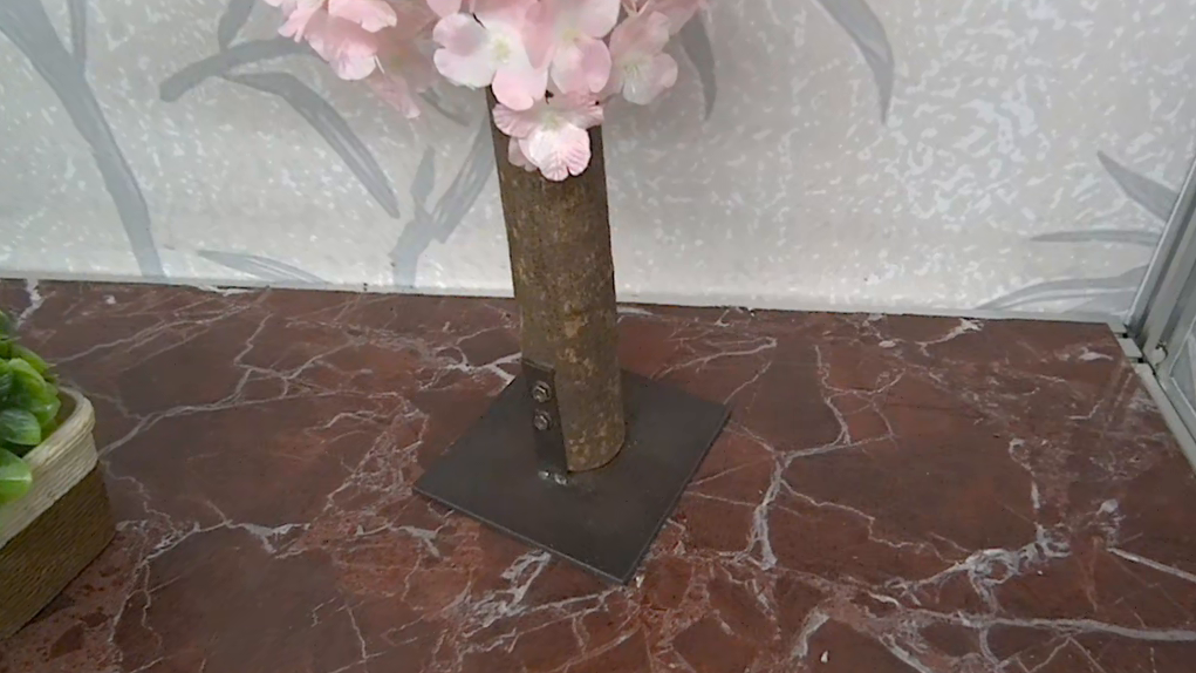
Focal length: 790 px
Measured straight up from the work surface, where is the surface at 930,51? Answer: approx. 6.8 inches
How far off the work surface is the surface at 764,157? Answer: approx. 3.8 inches
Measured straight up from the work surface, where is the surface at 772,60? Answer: approx. 6.4 inches
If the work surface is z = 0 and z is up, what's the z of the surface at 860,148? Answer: approx. 4.1 inches
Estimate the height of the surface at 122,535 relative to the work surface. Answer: approx. 0.0 inches
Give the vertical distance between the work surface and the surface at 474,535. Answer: approx. 0.0 inches
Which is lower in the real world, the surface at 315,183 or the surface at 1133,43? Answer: the surface at 315,183
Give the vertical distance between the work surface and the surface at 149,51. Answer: approx. 5.9 inches
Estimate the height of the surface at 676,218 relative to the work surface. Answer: approx. 1.8 inches
